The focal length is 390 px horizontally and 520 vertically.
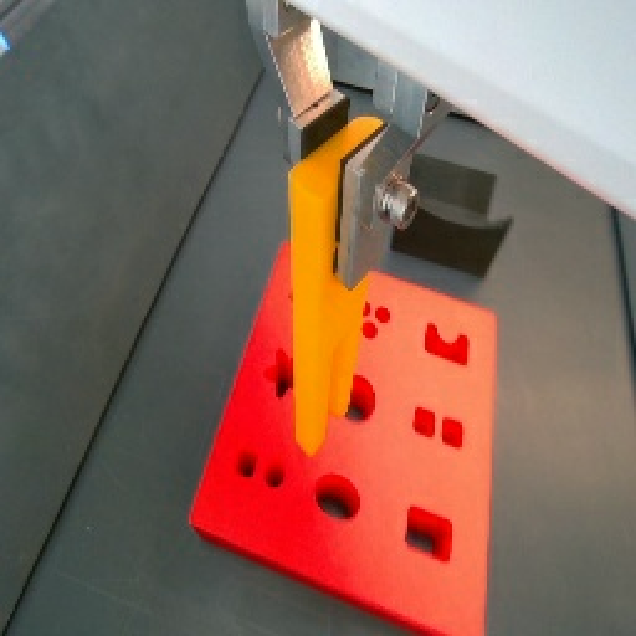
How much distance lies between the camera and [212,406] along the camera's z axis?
1.296 feet

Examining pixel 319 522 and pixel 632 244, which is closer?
pixel 319 522

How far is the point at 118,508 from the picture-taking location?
1.152 ft

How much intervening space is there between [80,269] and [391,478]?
12.86 inches

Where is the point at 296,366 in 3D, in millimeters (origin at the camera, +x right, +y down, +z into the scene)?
(-6, 16, 184)

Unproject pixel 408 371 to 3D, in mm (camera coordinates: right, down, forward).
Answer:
(92, 35, 363)

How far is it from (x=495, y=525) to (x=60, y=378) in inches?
16.27

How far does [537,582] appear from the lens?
0.339 meters

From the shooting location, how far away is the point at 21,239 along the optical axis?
0.342m

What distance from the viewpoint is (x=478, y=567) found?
11.67 inches

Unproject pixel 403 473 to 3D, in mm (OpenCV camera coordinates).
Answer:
(78, 96, 324)

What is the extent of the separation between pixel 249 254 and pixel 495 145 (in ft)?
1.294

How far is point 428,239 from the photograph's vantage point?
46.0 centimetres

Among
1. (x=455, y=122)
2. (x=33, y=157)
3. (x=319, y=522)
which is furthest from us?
(x=455, y=122)

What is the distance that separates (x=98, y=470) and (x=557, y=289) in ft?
1.747

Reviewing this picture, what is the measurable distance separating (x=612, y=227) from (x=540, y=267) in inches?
5.12

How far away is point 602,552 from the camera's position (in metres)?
0.350

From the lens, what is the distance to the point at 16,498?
318 mm

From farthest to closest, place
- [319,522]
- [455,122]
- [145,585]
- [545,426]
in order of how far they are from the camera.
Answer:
[455,122]
[545,426]
[145,585]
[319,522]

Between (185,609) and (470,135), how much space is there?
0.590 m

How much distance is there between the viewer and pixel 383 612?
0.290 meters

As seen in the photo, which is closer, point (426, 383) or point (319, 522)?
point (319, 522)

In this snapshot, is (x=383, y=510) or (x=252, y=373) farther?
(x=252, y=373)
